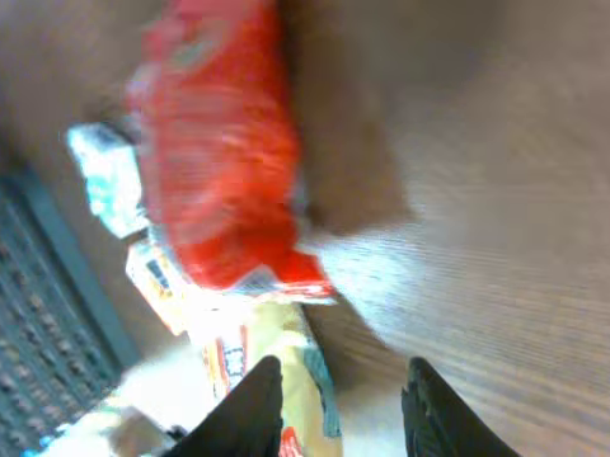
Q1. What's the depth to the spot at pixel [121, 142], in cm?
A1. 31.3 cm.

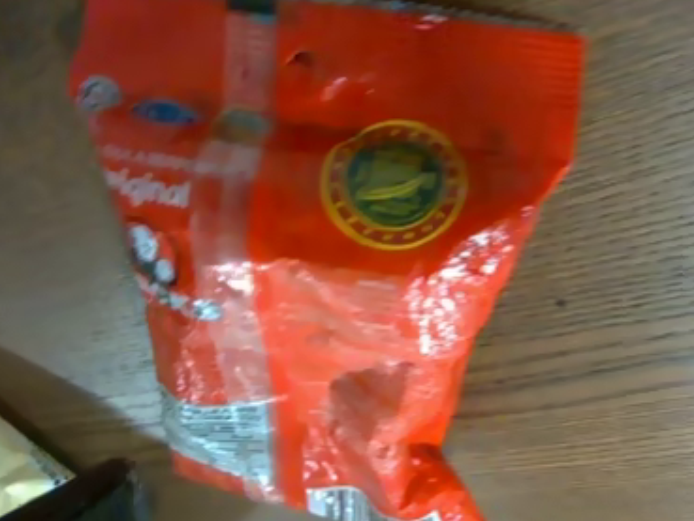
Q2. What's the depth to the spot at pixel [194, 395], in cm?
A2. 17.1 cm.

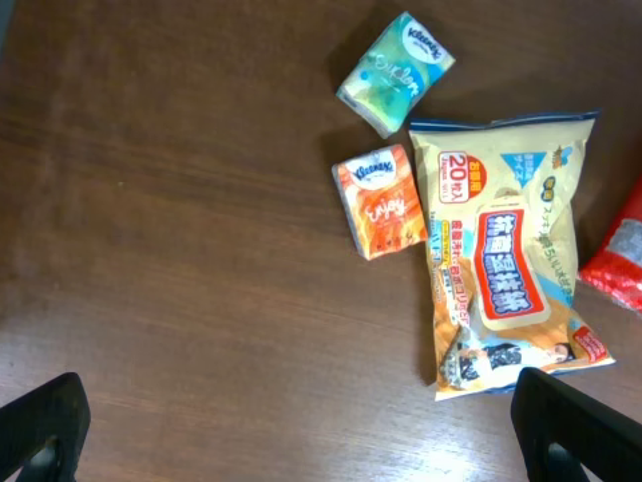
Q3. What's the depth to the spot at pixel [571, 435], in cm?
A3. 7.7 cm.

